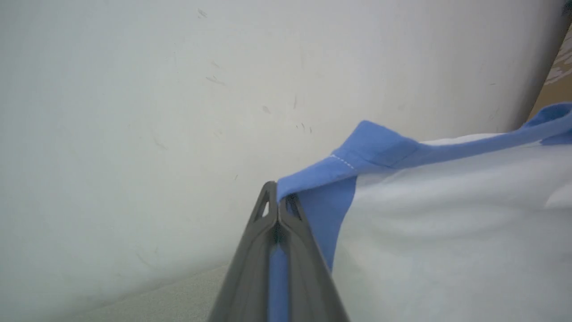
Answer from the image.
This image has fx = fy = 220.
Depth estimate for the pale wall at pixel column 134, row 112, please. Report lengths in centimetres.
It's roughly 35.9 cm from the lens.

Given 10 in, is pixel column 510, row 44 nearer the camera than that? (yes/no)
no

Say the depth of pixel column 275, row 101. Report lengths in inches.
16.4 in, roughly.

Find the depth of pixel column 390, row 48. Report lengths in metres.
Close to 0.436 m.

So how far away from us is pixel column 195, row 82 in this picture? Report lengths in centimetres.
Close to 36.4 cm.

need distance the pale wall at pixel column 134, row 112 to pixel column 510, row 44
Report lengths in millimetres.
approx 868 mm

